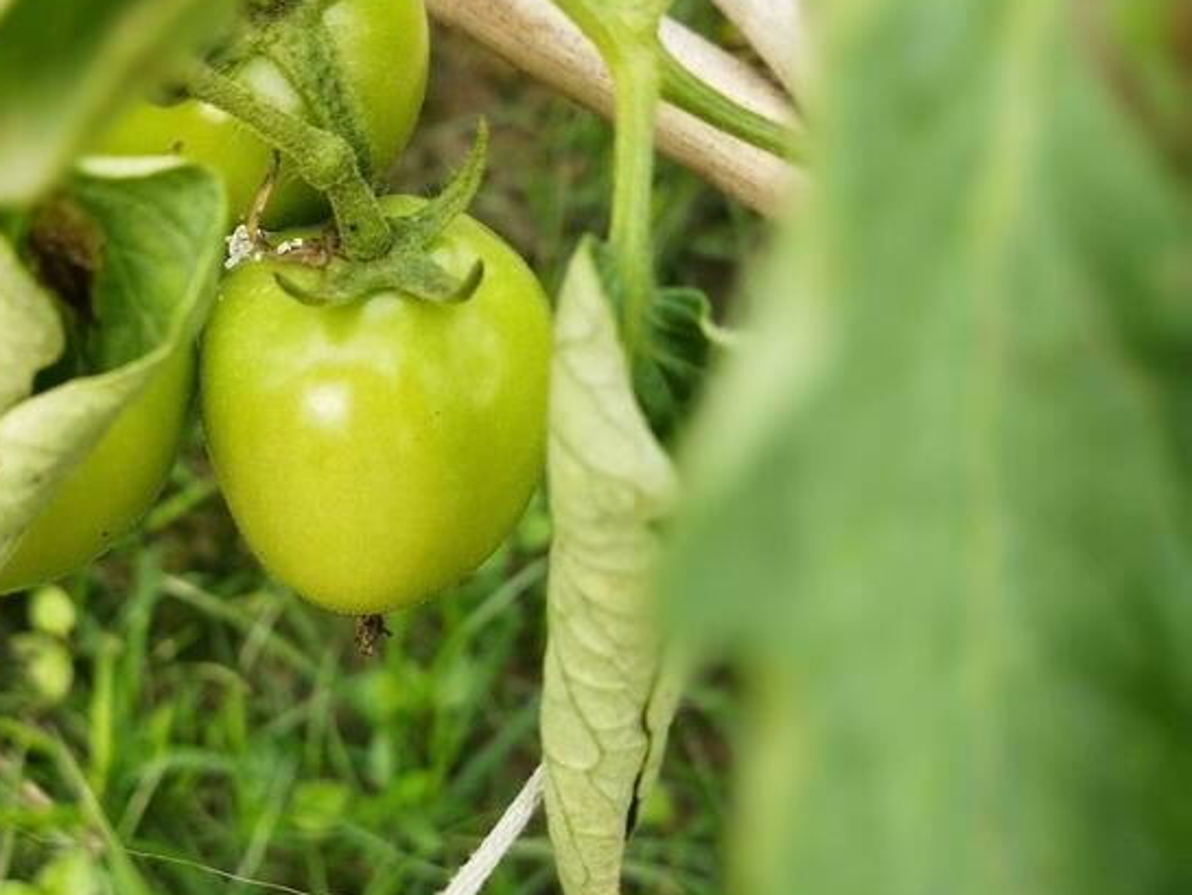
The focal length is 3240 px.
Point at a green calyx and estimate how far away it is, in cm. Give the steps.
Location: (401, 250)
Edge pixels: (294, 298), (482, 178)
Span in pixels = sqrt((482 - 294)**2 + (298 - 178)**2) = 223 px
Real span ~ 3.1 cm
Depth = focal length * real span / span in pixels = 3240 * 3.1 / 223 = 45.0 cm
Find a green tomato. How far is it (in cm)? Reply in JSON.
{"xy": [71, 502], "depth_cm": 42.3}
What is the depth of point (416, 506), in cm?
44.5
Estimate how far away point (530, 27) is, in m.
0.52
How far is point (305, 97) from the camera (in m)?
0.44
